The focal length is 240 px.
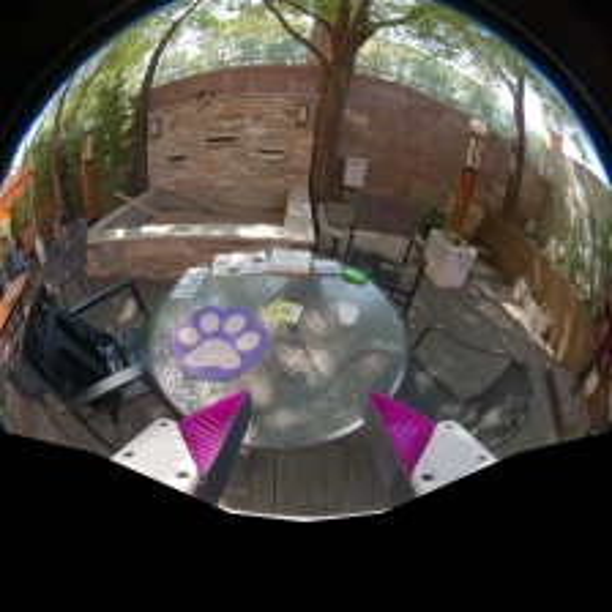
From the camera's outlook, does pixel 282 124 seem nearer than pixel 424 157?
Yes

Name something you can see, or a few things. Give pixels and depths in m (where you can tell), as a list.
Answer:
- tree trunk [334,110]: 2.301 m
- round glass table [334,389]
- brick wall [247,132]: 2.571 m

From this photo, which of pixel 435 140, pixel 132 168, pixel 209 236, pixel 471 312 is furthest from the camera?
pixel 435 140

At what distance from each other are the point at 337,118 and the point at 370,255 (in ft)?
7.202

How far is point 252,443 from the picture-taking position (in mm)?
408

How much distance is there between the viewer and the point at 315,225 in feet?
9.732

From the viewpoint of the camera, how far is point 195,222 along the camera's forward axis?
9.265 feet

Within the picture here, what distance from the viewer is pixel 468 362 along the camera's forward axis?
1.561m

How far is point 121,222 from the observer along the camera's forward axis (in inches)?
86.28

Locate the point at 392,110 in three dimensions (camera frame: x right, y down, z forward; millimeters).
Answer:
(1281, -2907, 2462)

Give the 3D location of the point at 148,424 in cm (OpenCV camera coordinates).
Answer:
(-86.5, 65.8, 96.7)

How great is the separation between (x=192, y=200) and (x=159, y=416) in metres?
3.233

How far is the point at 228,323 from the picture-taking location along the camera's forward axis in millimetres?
651

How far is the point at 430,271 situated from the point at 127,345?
2811mm

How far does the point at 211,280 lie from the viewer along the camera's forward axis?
0.800m

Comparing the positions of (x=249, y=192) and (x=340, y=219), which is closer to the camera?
(x=340, y=219)

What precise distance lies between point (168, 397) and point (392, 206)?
1737 mm

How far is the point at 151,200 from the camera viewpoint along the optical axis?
282.3cm
